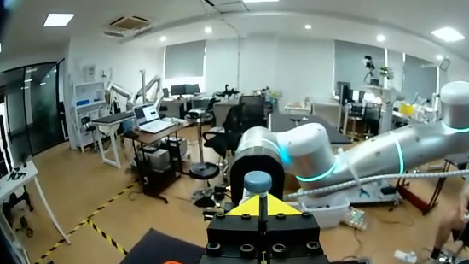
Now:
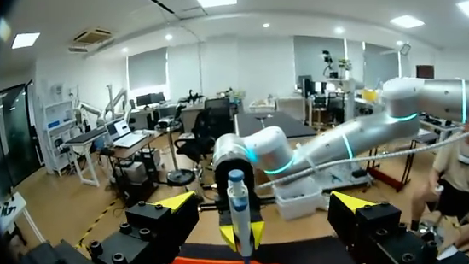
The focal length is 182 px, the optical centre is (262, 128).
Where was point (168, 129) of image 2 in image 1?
[198, 120]
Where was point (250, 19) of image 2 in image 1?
[291, 18]
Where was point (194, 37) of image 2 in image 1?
[234, 32]
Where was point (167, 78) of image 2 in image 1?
[204, 71]
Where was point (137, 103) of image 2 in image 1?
[171, 92]
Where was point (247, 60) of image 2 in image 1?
[287, 60]
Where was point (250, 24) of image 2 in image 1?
[291, 24]
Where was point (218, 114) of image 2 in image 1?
[252, 112]
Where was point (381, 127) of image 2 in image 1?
[438, 138]
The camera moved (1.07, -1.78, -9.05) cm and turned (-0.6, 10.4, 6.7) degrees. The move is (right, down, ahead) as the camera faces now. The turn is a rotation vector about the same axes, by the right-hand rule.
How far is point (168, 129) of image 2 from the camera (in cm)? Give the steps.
In image 1: (198, 120)
Lens distortion: too large to triangulate
Depth ≈ 202.9 cm
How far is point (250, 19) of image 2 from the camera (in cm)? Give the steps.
In image 1: (291, 18)
Lens distortion: too large to triangulate
Depth ≈ 319.2 cm
